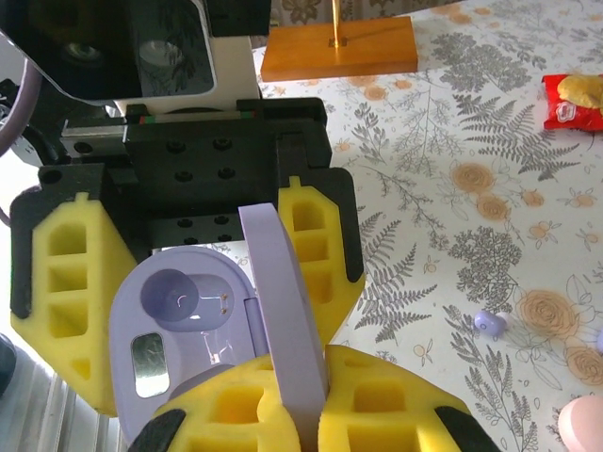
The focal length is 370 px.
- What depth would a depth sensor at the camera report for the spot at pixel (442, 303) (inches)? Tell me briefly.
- Estimated at 11.7 inches.
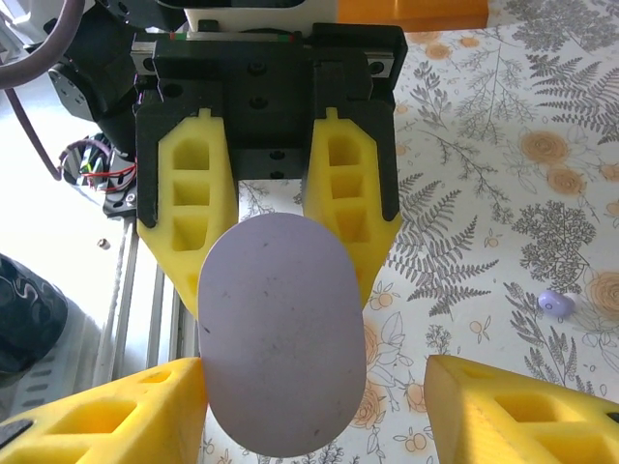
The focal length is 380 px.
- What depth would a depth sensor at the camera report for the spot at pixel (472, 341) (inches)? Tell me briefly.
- Estimated at 10.5 inches.
